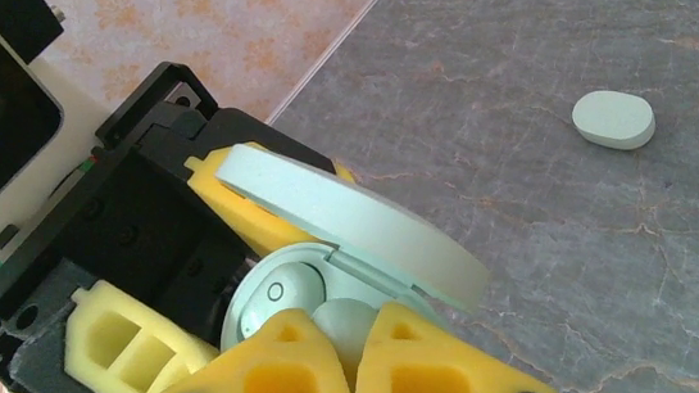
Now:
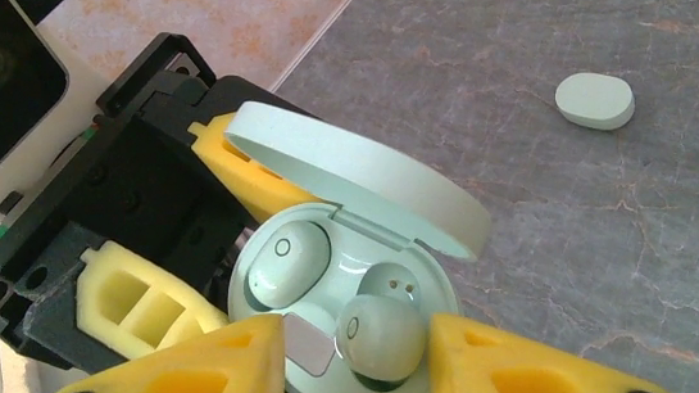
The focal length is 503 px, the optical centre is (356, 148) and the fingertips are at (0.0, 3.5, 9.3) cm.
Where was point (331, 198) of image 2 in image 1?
[327, 238]
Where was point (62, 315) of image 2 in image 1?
[50, 358]
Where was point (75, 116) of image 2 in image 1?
[73, 148]
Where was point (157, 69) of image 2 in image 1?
[156, 100]
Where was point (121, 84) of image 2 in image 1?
[120, 115]
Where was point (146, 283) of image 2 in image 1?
[137, 324]
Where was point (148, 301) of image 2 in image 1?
[137, 345]
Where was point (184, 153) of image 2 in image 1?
[181, 187]
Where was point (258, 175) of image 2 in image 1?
[255, 212]
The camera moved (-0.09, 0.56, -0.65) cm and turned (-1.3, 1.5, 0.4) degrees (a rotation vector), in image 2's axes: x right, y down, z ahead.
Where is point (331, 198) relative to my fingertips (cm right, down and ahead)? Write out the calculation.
Match in image 1: (327, 238)
Lens distortion: small
Corrected for the turn = (327, 238) rotated by (1.3, -1.5, -0.4) degrees = (314, 227)
Disparity in y = 227 - 198 = 29 px
Pixels from centre = 227 - 148 = 79 px
Depth = (focal length * move down - pixels from centre * move ahead) / disparity = (503 * 0.56 - 79 * (-0.65)) / 29 = (281.68 - (-51.35)) / 29 = 333.03 / 29 = 11.5 cm
Right of the camera = (x - centre x) * depth / focal length = (331 - 356) * 11.5 / 503 = -0.6 cm
Down from the camera = (y - centre y) * depth / focal length = (198 - 148) * 11.5 / 503 = 1.1 cm
Offset = (right, down, depth) - fingertips = (-0.6, 1.1, 11.5) - (0.0, 3.5, 9.3) = (-0.6, -2.4, 2.2) cm
Would closing now pinch that exact spot? no
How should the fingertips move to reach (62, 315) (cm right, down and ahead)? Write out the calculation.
Match in image 1: (50, 358)
Lens distortion: small
Corrected for the turn = (50, 358) rotated by (1.3, -1.5, -0.4) degrees = (36, 350)
Disparity in y = 350 - 315 = 35 px
Pixels from centre = 350 - 148 = 202 px
Depth = (focal length * move down - pixels from centre * move ahead) / disparity = (503 * 0.56 - 202 * (-0.65)) / 35 = (281.68 - (-131.3)) / 35 = 412.98 / 35 = 11.8 cm
Right of the camera = (x - centre x) * depth / focal length = (62 - 356) * 11.8 / 503 = -6.9 cm
Down from the camera = (y - centre y) * depth / focal length = (315 - 148) * 11.8 / 503 = 3.9 cm
Offset = (right, down, depth) - fingertips = (-6.9, 3.9, 11.8) - (0.0, 3.5, 9.3) = (-6.9, 0.4, 2.5) cm
Would closing now pinch that exact spot? no
